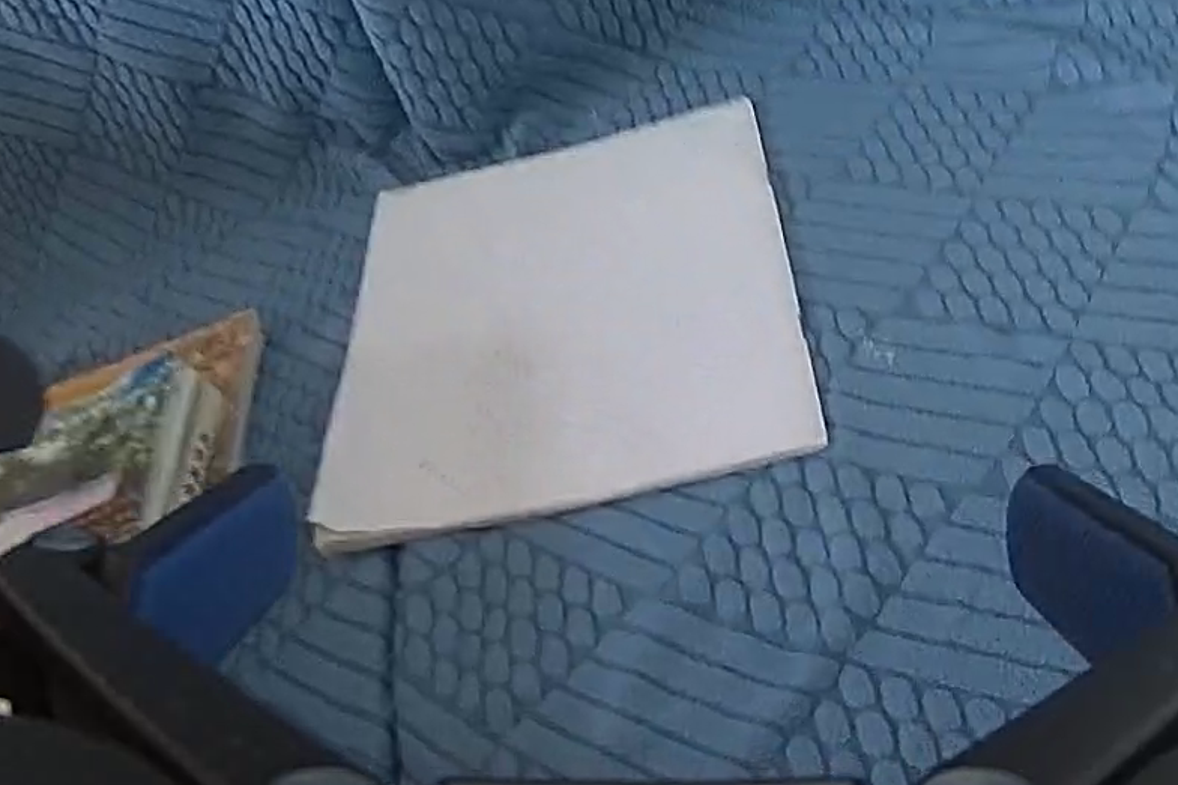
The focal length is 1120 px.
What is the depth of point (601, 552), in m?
0.32
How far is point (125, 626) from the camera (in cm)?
7.5
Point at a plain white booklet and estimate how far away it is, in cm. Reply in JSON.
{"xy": [574, 333], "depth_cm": 38.6}
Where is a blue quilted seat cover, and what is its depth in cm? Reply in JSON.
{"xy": [1160, 333], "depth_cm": 31.4}
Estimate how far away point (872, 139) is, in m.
0.42
